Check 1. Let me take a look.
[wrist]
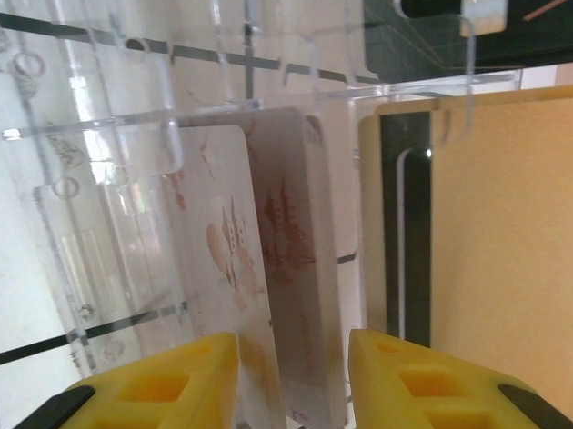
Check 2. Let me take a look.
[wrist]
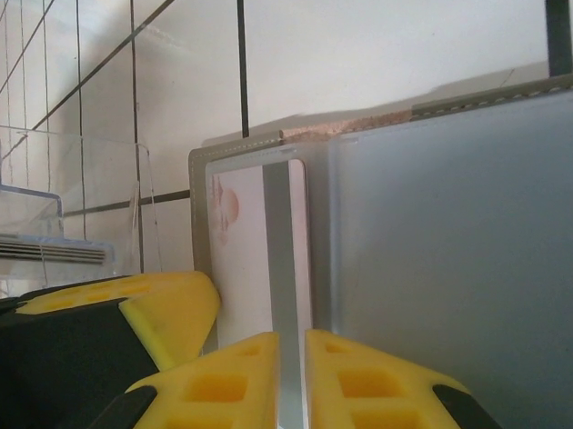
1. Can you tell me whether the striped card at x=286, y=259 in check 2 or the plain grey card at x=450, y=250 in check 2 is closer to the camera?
The plain grey card
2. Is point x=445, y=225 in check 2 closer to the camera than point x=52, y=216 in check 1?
Yep
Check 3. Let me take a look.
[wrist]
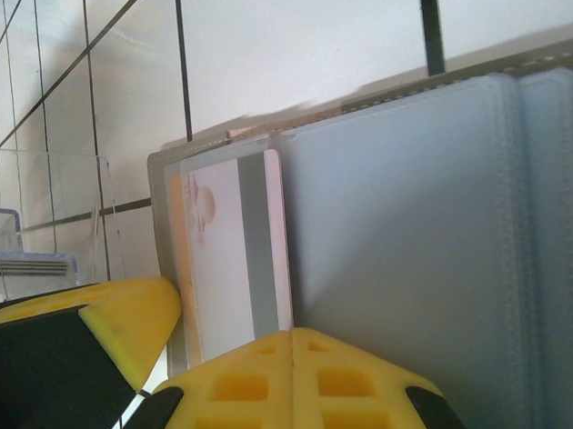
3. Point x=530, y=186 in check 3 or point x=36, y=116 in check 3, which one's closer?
Point x=530, y=186 in check 3
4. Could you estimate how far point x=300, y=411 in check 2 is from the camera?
Roughly 4.3 inches
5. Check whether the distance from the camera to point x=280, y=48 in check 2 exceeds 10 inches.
Nope
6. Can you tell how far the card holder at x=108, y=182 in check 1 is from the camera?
Roughly 4.8 inches
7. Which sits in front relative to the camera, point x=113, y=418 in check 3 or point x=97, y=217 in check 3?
Point x=113, y=418 in check 3
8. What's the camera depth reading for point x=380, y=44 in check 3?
Roughly 3.5 inches
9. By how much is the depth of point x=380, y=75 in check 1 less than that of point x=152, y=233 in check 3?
3.3 inches
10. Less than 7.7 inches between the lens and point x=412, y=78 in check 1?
Yep
